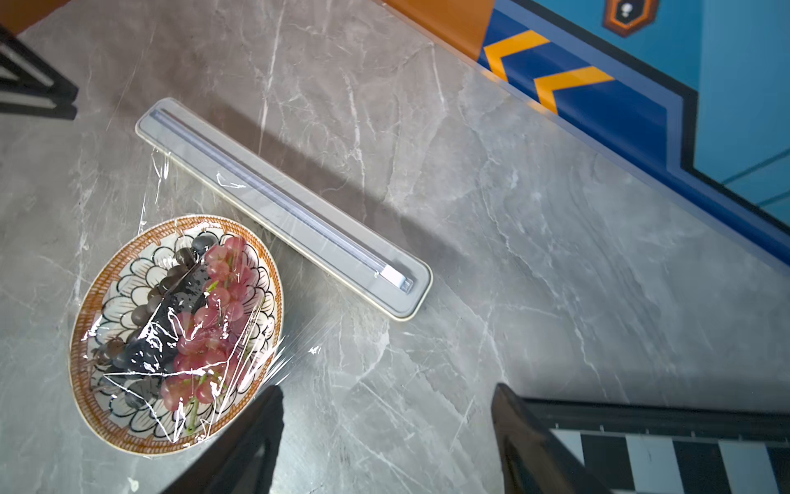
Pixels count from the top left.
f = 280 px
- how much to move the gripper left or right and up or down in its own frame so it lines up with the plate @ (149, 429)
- The alignment correction needed for the plate @ (149, 429) in the gripper frame is 0.209 meters left and 0.159 meters down.
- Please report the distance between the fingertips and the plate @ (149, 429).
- The plate @ (149, 429) sits 0.276 meters from the gripper's fingertips.
